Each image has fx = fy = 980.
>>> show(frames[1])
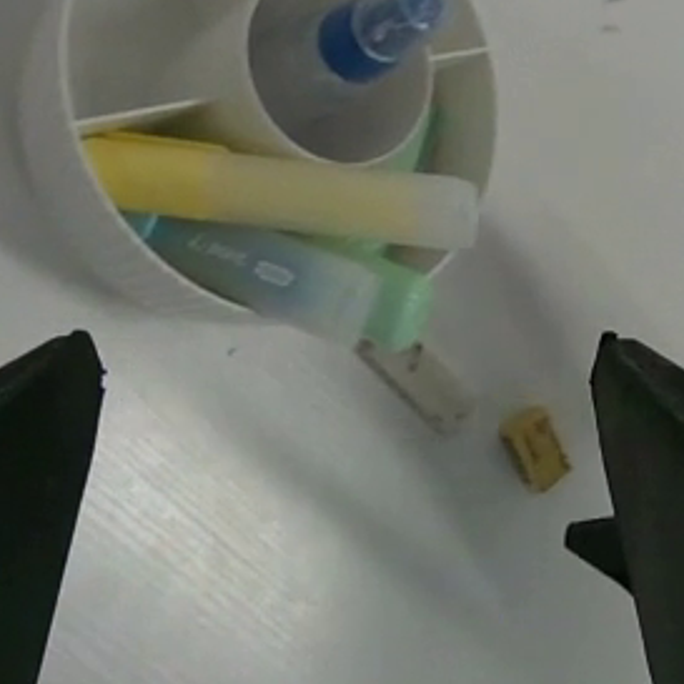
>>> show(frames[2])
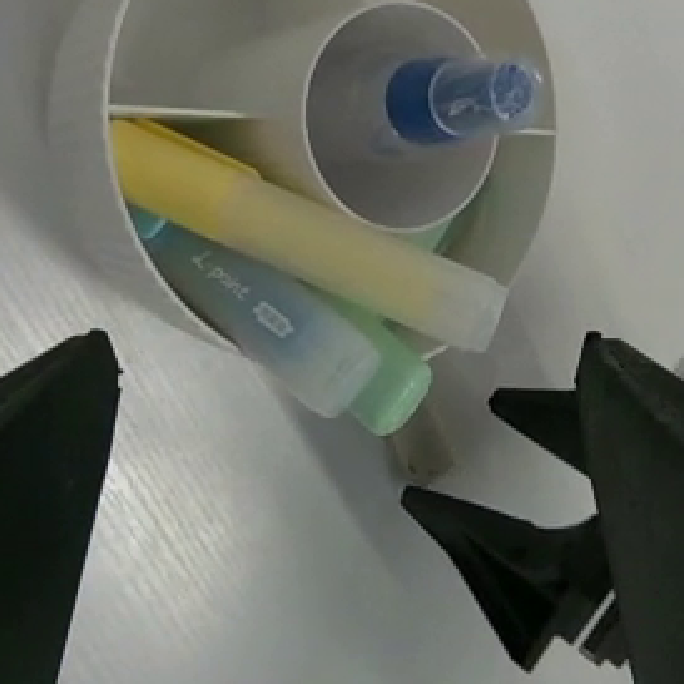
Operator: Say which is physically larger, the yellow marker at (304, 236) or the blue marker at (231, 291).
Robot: yellow marker
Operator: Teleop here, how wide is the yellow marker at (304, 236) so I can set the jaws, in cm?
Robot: 2.0
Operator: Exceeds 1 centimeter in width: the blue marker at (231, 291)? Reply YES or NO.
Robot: YES
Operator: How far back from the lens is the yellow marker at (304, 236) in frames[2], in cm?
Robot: 25.1
